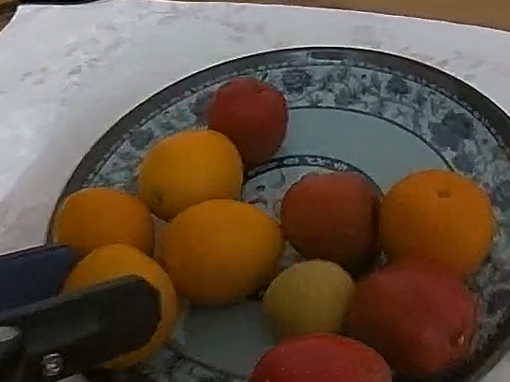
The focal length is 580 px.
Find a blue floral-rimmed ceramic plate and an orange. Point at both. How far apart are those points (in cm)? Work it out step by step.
Blue floral-rimmed ceramic plate: pixel (375, 115), depth: about 22.9 cm
Orange: pixel (432, 216), depth: about 16.0 cm
Difference across the image: about 4.7 cm
Depth difference = 22.9 - 16.0 = 6.9 cm
Straight-line distance = sqrt(difference across the image^2 + depth difference^2) = sqrt(4.7^2 + 6.9^2) = 8.3 cm
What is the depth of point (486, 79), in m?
0.254
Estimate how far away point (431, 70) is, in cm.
22.5
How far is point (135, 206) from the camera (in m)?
0.176
